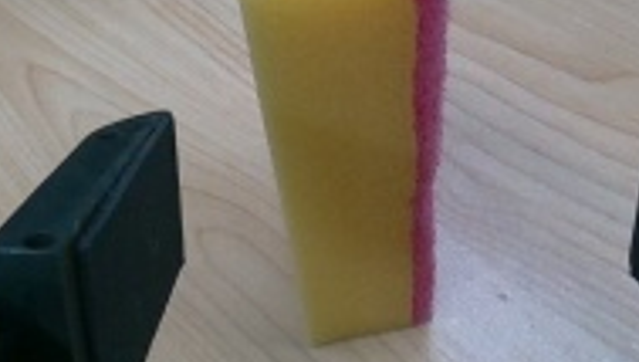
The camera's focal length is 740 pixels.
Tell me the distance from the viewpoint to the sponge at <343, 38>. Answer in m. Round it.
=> About 0.10 m.
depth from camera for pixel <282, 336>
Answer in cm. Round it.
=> Somewhere near 18 cm.
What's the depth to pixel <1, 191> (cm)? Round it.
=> Depth: 22 cm.
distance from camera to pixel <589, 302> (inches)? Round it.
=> Its depth is about 7 in.
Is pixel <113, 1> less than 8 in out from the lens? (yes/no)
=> no
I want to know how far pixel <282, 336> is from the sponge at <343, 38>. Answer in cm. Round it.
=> Best guess: 10 cm.
